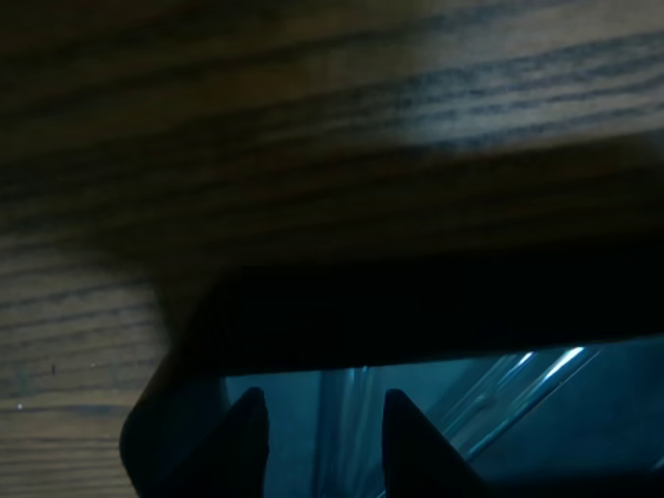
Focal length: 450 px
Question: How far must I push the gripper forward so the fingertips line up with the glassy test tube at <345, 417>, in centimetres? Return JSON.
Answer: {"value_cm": 3.2}

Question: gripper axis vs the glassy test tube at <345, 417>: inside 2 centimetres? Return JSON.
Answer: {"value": false}

